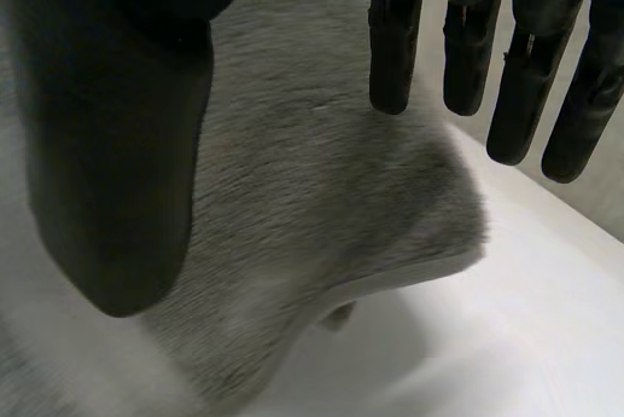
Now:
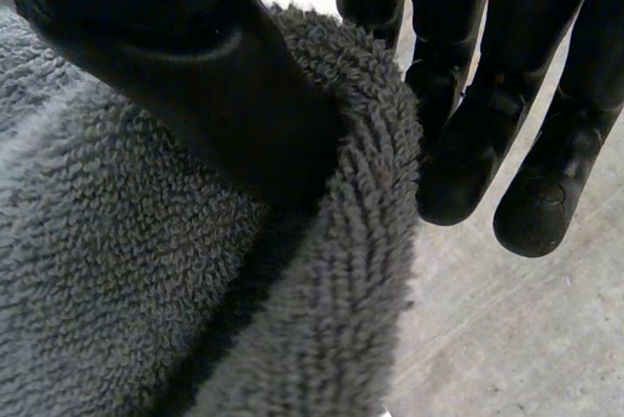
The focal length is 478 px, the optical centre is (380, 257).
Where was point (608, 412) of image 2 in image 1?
out of view
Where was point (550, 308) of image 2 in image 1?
out of view
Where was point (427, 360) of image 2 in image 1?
out of view
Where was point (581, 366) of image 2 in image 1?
out of view
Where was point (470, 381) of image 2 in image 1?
out of view
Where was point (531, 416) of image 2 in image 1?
out of view
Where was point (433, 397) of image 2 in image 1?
out of view
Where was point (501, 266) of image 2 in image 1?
out of view
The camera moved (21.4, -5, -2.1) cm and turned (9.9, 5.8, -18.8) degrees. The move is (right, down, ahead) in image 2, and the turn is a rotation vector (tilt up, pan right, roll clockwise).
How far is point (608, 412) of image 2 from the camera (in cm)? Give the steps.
In image 1: out of view, so can't triangulate
Depth by eye ≈ 54.1 cm
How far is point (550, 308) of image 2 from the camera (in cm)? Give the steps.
In image 1: out of view, so can't triangulate
Depth by eye ≈ 60.2 cm
